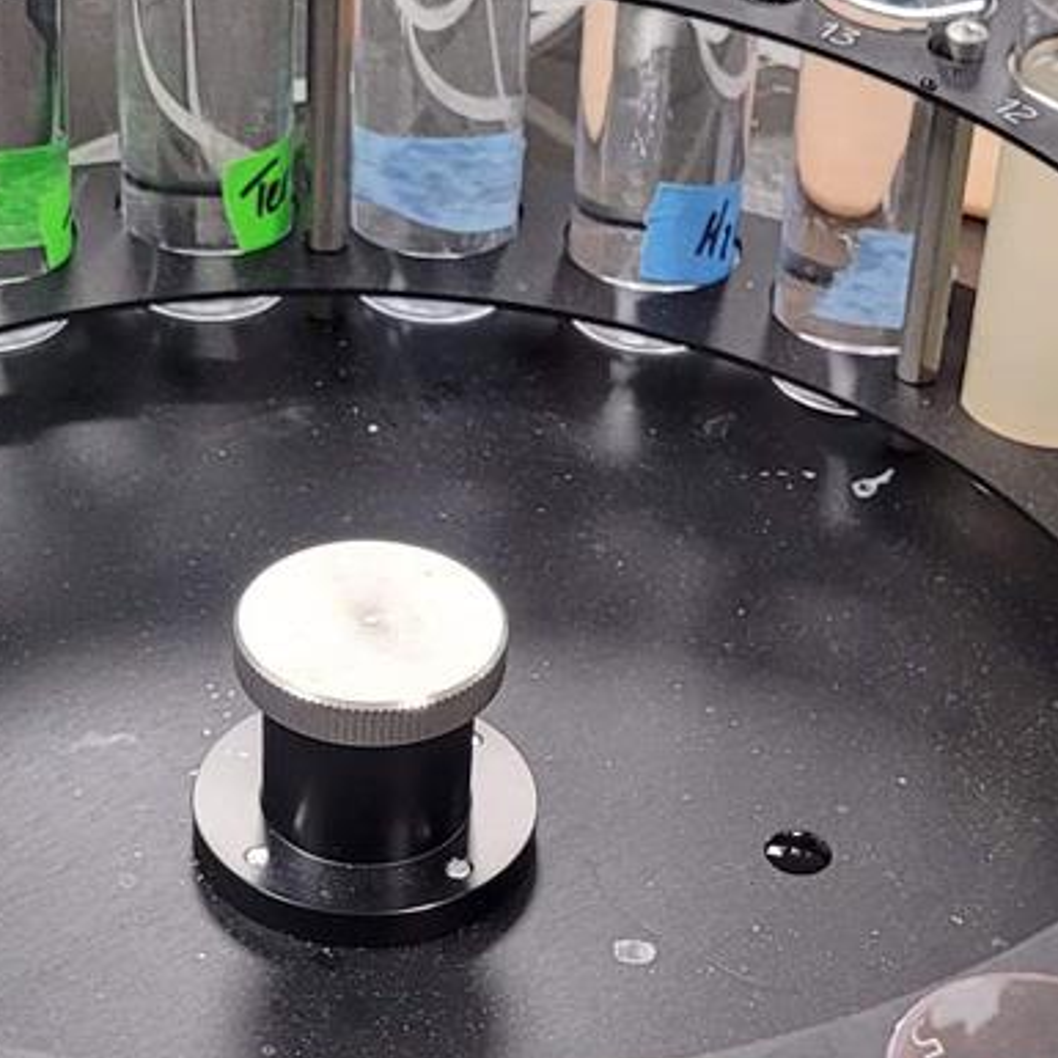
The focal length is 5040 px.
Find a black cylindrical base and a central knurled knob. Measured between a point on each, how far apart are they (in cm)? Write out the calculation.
Black cylindrical base: at (364, 883), depth ≈ 67.5 cm
Central knurled knob: at (369, 641), depth ≈ 65.5 cm
Offset in the image plane ≈ 3.2 cm
Depth offset = 67.5 − 65.5 = 2.0 cm
Distance = √(offset in the image plane² + depth offset²) = √(3.2² + 2.0²) = 3.8 cm
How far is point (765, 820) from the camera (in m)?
0.691
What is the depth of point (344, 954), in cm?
67.0
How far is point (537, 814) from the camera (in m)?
0.687
